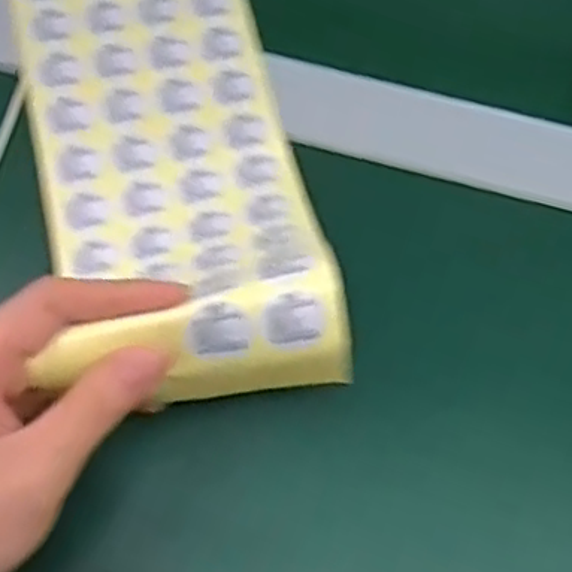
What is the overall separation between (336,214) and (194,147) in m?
0.072

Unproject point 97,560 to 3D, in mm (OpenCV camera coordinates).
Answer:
(-76, 111, 346)

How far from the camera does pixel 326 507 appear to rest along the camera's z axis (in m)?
0.398

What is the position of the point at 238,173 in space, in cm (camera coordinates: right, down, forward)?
(-2.2, -4.9, 39.9)

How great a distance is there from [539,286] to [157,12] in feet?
0.742

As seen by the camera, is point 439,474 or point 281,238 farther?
point 439,474

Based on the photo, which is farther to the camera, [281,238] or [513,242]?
[513,242]

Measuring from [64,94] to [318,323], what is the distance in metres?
0.189

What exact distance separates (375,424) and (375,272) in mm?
72

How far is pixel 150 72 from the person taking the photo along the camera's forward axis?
428 mm

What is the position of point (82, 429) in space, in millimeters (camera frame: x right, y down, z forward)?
(-69, 49, 293)

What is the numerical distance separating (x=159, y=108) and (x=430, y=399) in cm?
18.9

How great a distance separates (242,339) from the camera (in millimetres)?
308

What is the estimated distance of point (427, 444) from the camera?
1.373 ft

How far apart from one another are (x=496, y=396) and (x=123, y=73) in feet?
0.770

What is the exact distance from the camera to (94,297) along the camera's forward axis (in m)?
0.304

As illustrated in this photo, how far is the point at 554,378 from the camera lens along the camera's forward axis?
427mm

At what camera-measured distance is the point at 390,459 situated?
415mm

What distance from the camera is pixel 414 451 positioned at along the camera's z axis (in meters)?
0.417

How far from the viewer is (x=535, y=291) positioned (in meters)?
0.431
